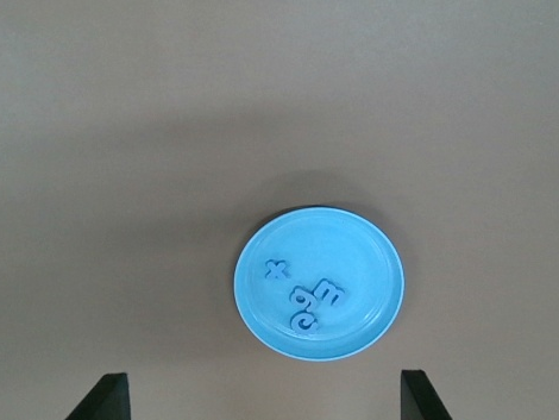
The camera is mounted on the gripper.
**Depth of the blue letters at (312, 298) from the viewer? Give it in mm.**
Roughly 558 millimeters

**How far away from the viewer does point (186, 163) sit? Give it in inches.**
Roughly 20.5 inches

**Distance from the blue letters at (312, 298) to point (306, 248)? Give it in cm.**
Roughly 6.5 centimeters

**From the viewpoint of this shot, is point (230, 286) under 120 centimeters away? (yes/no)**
Yes

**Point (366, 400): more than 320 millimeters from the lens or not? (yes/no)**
Yes

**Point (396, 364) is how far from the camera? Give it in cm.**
Roughly 58.6 centimeters

